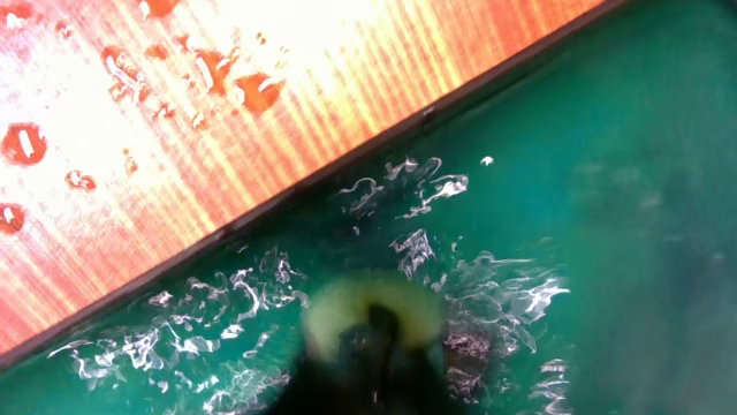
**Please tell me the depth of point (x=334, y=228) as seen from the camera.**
It's roughly 0.089 meters from the lens.

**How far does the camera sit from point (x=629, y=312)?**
Approximately 0.100 meters.

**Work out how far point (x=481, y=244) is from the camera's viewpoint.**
It's 0.093 meters away.

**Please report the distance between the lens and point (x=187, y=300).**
The camera is 0.090 meters from point (x=187, y=300).

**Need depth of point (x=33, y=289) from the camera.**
I'd say 0.090 meters.

